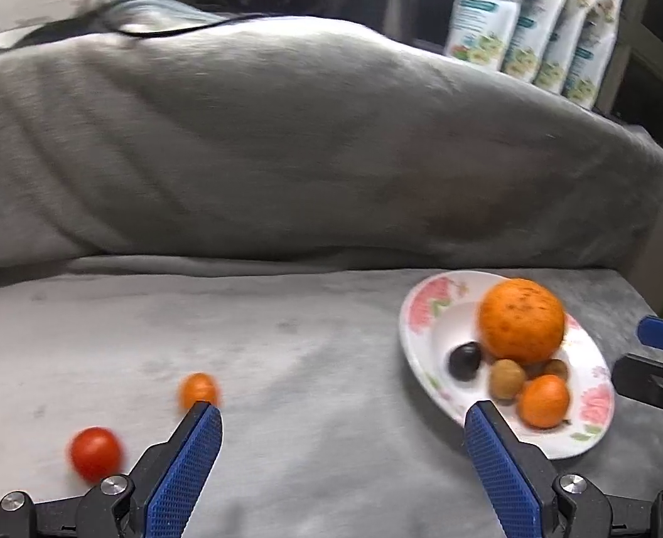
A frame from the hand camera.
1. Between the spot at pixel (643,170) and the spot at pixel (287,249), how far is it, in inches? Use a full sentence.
The actual distance between the spot at pixel (287,249) and the spot at pixel (643,170) is close to 17.2 in.
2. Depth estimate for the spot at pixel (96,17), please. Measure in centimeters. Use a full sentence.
In this image, the depth of the spot at pixel (96,17) is roughly 19.9 cm.
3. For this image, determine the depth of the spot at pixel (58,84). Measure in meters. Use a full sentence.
The spot at pixel (58,84) has a depth from the camera of 0.198 m.
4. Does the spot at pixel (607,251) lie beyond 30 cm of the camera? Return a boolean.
True
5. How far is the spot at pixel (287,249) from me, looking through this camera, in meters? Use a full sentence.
The camera sees the spot at pixel (287,249) at a depth of 0.324 m.
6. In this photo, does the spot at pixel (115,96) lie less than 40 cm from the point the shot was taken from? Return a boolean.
True
